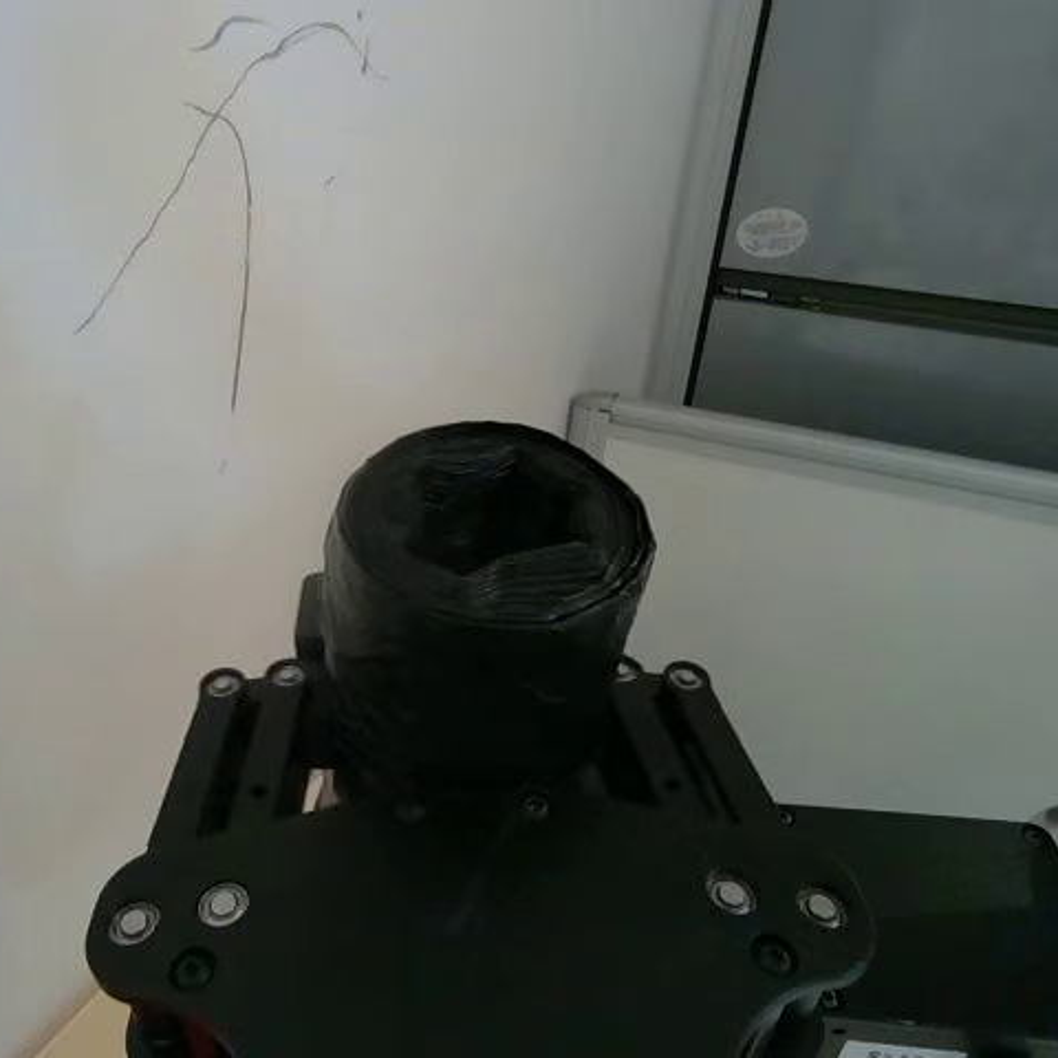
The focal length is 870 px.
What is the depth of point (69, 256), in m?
0.248
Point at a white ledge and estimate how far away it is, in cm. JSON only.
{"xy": [867, 455], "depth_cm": 68.5}
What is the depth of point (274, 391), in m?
0.358
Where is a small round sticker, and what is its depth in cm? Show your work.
Location: (772, 236)
Opposite edges: (735, 233), (807, 233)
Apparent size = 807 - 735 = 72 px
Real size: about 7.7 cm
Distance = focal length * real size / apparent size = 870 * 7.7 / 72 = 93.0 cm
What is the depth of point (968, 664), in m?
0.722
